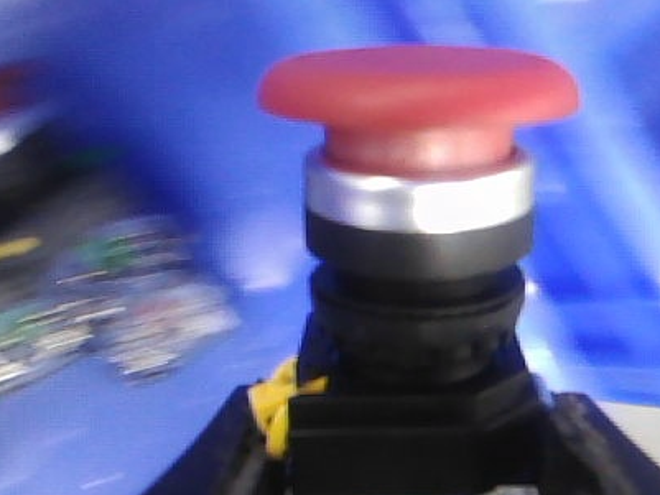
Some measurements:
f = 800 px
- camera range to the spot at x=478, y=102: 8.5cm
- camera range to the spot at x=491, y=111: 8.6cm
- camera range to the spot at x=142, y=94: 25.3cm
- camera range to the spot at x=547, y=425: 10.0cm
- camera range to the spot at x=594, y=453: 9.1cm
